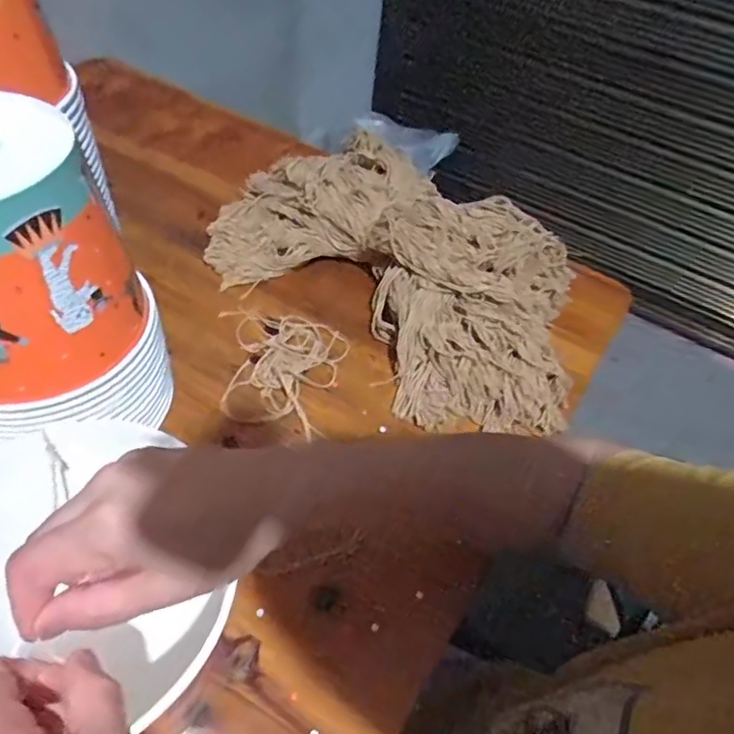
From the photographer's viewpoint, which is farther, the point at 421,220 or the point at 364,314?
the point at 364,314

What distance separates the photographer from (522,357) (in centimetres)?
51.5

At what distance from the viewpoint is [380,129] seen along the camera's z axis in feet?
4.597

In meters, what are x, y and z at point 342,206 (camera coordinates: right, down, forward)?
(-0.026, -0.167, 0.601)

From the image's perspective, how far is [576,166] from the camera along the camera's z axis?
486 mm

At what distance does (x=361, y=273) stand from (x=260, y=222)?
124 millimetres

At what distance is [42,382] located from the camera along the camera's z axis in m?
0.362

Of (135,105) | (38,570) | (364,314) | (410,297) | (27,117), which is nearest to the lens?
(38,570)

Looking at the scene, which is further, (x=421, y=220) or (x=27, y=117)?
(x=421, y=220)

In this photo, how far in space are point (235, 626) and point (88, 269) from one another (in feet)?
0.829

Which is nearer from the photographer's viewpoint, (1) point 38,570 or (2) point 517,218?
(1) point 38,570

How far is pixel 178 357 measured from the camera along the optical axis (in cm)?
53.6

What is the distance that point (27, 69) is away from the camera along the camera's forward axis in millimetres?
420

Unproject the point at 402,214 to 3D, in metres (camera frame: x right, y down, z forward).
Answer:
(0.034, -0.146, 0.551)

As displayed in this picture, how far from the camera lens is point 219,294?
58.7 cm

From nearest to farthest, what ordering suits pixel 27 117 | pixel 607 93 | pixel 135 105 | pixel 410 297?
pixel 27 117 < pixel 607 93 < pixel 410 297 < pixel 135 105

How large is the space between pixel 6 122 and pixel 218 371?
0.833ft

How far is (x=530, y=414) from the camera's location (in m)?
0.513

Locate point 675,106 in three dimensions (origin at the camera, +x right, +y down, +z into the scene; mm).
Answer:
(191, -162, 358)

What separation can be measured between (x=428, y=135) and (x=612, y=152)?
1031 mm

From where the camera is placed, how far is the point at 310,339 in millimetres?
551

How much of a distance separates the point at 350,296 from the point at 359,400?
149mm

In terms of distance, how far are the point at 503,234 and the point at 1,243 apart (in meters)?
0.410
